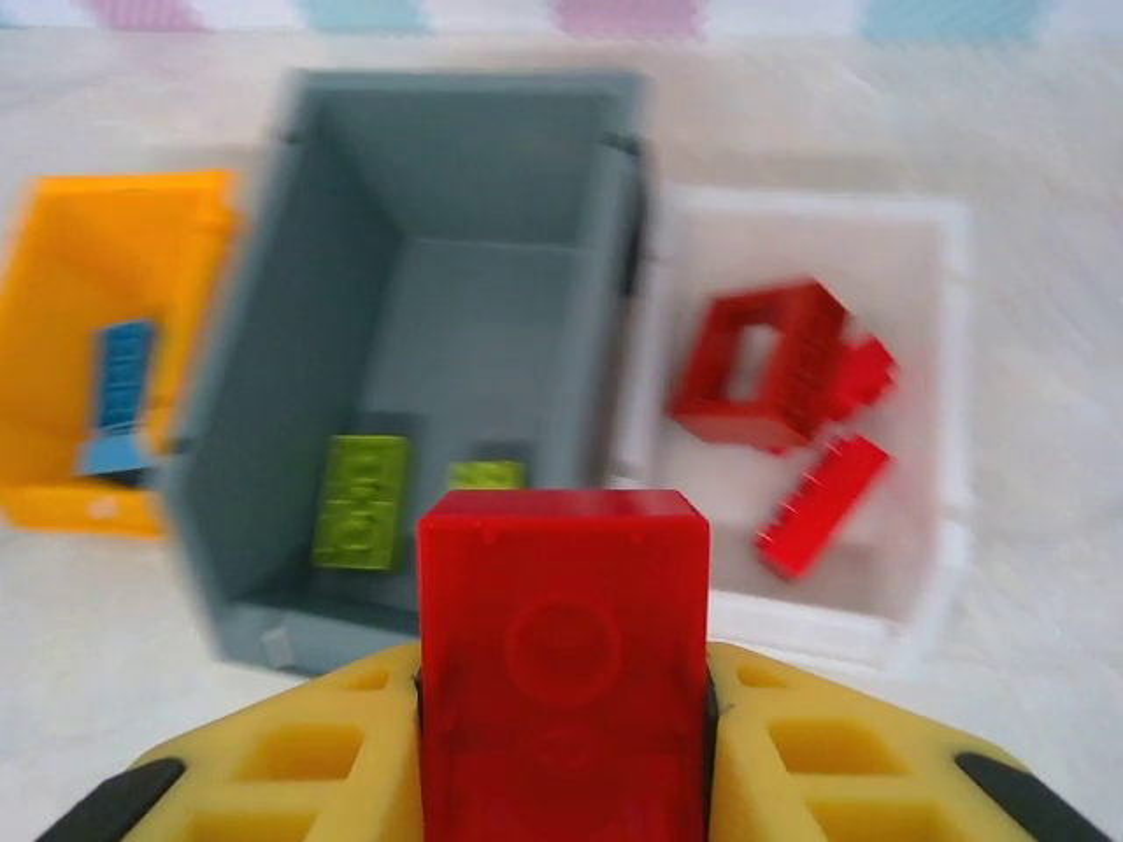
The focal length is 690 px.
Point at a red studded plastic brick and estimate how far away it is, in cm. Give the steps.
Position in the image: (562, 634)
Opposite edges: (419, 667), (707, 664)
Size in pixels = √((707 - 419)² + (667 - 664)²) = 288 px
Real size ≈ 3.1 cm
Distance from the camera = focal length × real size / size in pixels = 690 × 3.1 / 288 = 7.4 cm
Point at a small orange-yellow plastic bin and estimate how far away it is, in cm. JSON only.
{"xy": [104, 264], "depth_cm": 38.3}
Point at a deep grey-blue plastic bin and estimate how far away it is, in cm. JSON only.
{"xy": [457, 176], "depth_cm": 32.9}
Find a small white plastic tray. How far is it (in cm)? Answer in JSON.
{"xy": [932, 281], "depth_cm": 26.5}
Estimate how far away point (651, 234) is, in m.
0.28
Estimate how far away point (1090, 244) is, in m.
0.33
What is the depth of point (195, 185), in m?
0.34
